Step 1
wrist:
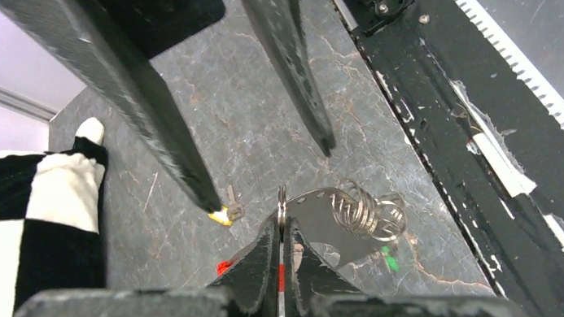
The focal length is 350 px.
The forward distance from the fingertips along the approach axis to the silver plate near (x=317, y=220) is 144 mm.
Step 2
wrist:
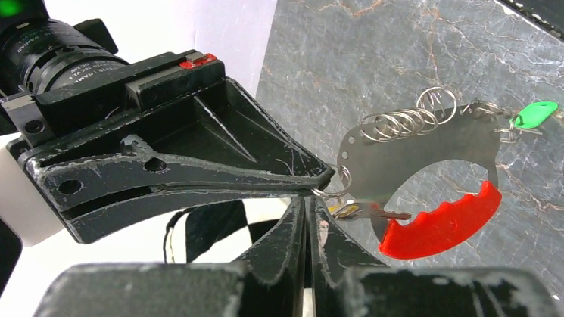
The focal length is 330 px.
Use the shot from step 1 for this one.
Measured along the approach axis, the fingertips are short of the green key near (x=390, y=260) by 83 mm.
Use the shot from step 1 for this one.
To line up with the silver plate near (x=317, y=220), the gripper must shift right.
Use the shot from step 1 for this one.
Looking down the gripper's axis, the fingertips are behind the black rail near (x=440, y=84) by 241 mm.
